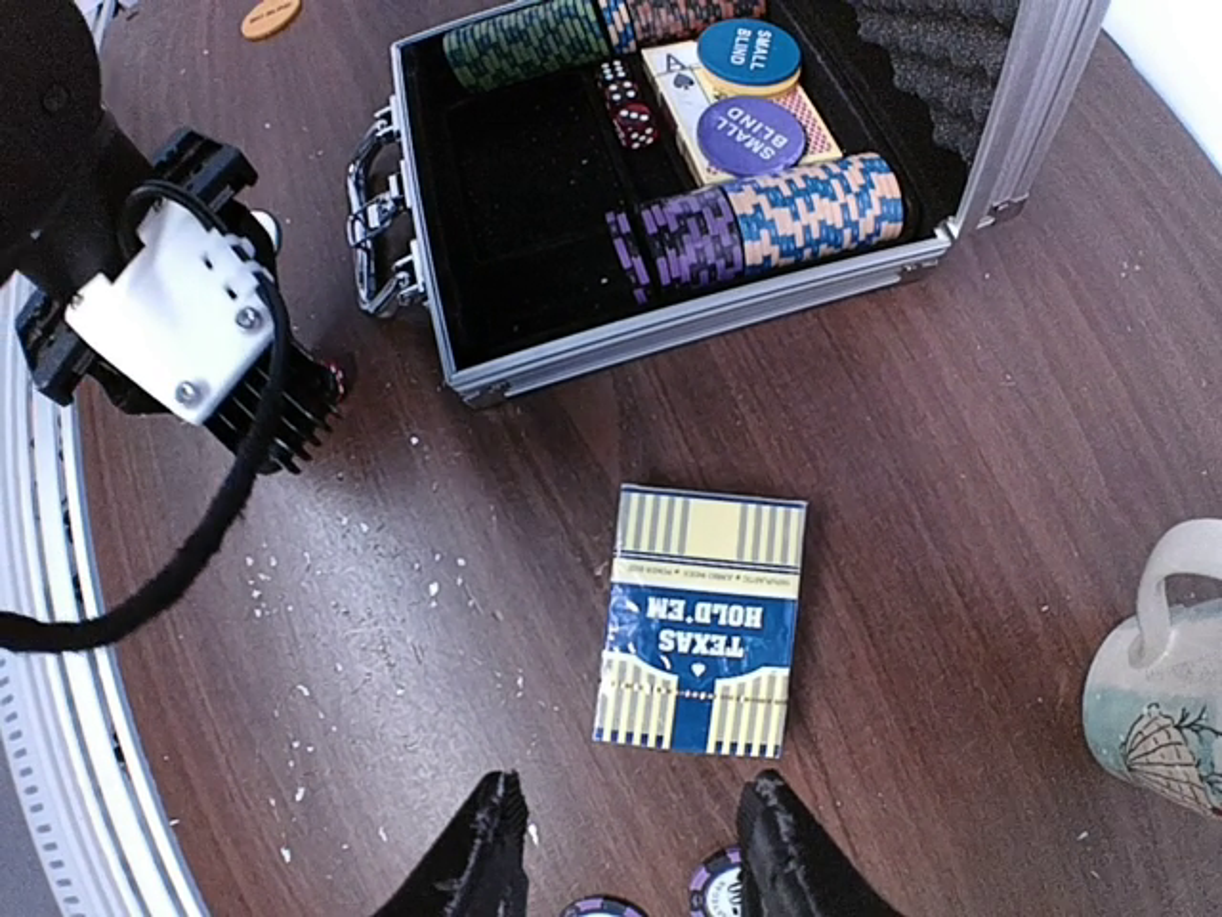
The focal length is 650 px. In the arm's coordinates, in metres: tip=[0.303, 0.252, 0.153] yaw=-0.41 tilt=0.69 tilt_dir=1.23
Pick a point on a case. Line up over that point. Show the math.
Case: at (478, 228)
Where the gripper would land: (649, 713)
Gap right in the image ≈ -0.071 m
Gap up in the image ≈ 0.199 m
Image right, in the arm's axes = (cos(yaw), sin(yaw)) = (cos(-0.41), sin(-0.41)) = (0.917, -0.399)
Image up, in the arm's axes = (-sin(yaw), cos(yaw)) = (0.399, 0.917)
Move = gap right * image right + gap up * image up = -0.071 * (0.917, -0.399) + 0.199 * (0.399, 0.917) = (0.014, 0.211) m
New position = tip + move = (0.303, 0.252) + (0.014, 0.211) = (0.317, 0.463) m
Length of the move = sqrt(0.014^2 + 0.211^2) = 0.211 m
Already lined up (within 0.02 m)? 0.211 >= 0.02, so no
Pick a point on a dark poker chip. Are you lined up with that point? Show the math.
Dark poker chip: at (715, 887)
Where the gripper would land: (649, 713)
Gap right in the image ≈ 0.023 m
Gap up in the image ≈ -0.073 m
Image right, in the arm's axes = (cos(yaw), sin(yaw)) = (cos(-0.41), sin(-0.41)) = (0.917, -0.399)
Image up, in the arm's axes = (-sin(yaw), cos(yaw)) = (0.399, 0.917)
Move = gap right * image right + gap up * image up = 0.023 * (0.917, -0.399) + (-0.073) * (0.399, 0.917) = (-0.008, -0.076) m
New position = tip + move = (0.303, 0.252) + (-0.008, -0.076) = (0.295, 0.176) m
Length of the move = sqrt((-0.008)^2 + (-0.076)^2) = 0.076 m
Lined up (within 0.02 m)? 0.076 >= 0.02, so no
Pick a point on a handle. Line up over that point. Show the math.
Handle: at (371, 214)
Where the gripper would land: (649, 713)
Gap right in the image ≈ -0.121 m
Gap up in the image ≈ 0.207 m
Image right, in the arm's axes = (cos(yaw), sin(yaw)) = (cos(-0.41), sin(-0.41)) = (0.917, -0.399)
Image up, in the arm's axes = (-sin(yaw), cos(yaw)) = (0.399, 0.917)
Move = gap right * image right + gap up * image up = -0.121 * (0.917, -0.399) + 0.207 * (0.399, 0.917) = (-0.028, 0.238) m
New position = tip + move = (0.303, 0.252) + (-0.028, 0.238) = (0.275, 0.490) m
Length of the move = sqrt((-0.028)^2 + 0.238^2) = 0.240 m
Already lined up (within 0.02 m)? 0.240 >= 0.02, so no
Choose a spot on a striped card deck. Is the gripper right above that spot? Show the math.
Striped card deck: at (707, 574)
Where the gripper would land: (649, 713)
Gap right in the image ≈ 0.020 m
Gap up in the image ≈ 0.047 m
Image right, in the arm's axes = (cos(yaw), sin(yaw)) = (cos(-0.41), sin(-0.41)) = (0.917, -0.399)
Image up, in the arm's axes = (-sin(yaw), cos(yaw)) = (0.399, 0.917)
Move = gap right * image right + gap up * image up = 0.020 * (0.917, -0.399) + 0.047 * (0.399, 0.917) = (0.037, 0.035) m
New position = tip + move = (0.303, 0.252) + (0.037, 0.035) = (0.340, 0.287) m
Length of the move = sqrt(0.037^2 + 0.035^2) = 0.051 m
Lined up (within 0.02 m)? 0.051 >= 0.02, so no
